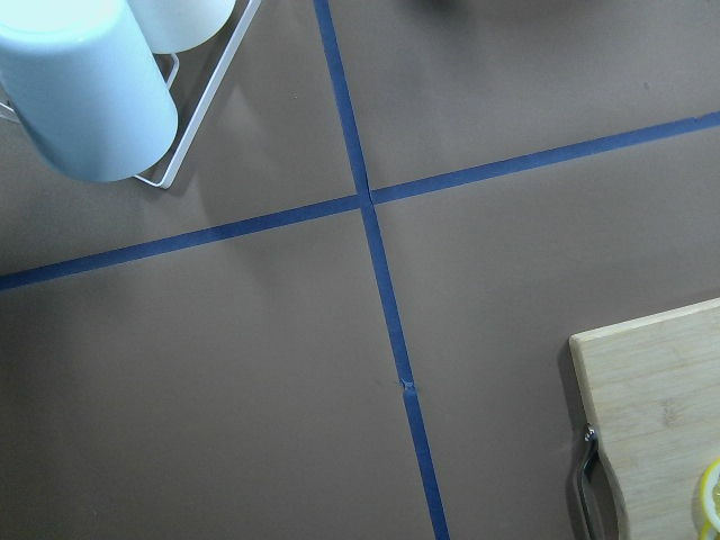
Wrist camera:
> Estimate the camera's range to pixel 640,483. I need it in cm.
About 35.3cm.
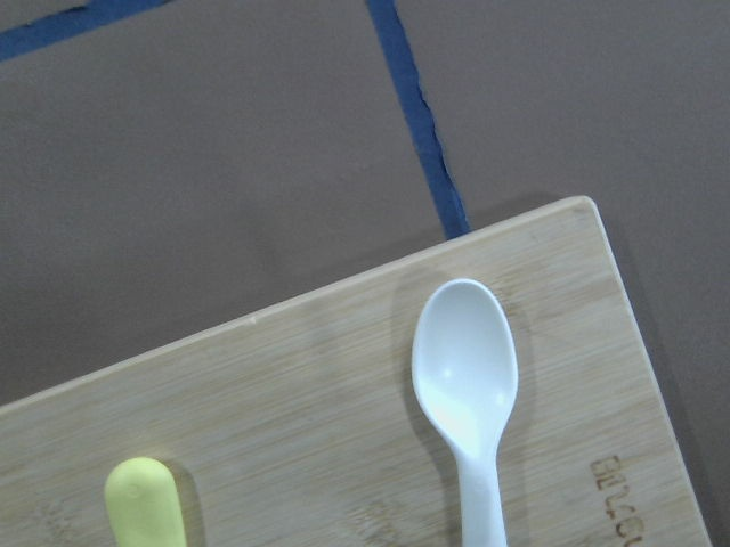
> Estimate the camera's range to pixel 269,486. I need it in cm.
About 18.1cm.
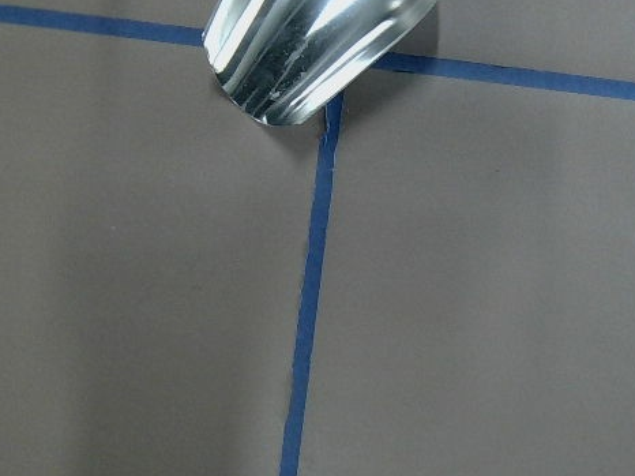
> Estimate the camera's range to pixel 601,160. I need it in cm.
About 34.7cm.
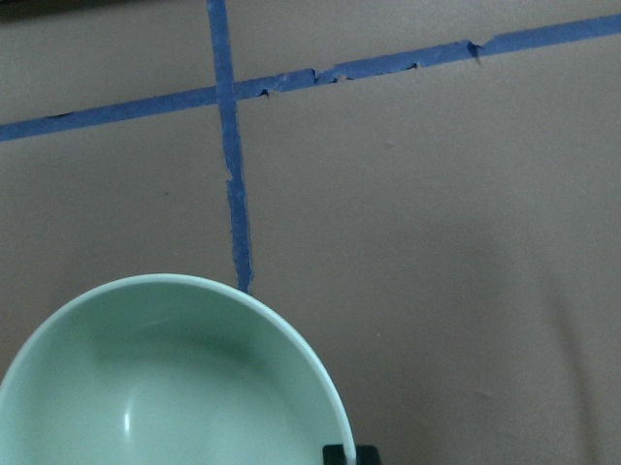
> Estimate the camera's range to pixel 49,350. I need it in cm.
About 18.6cm.
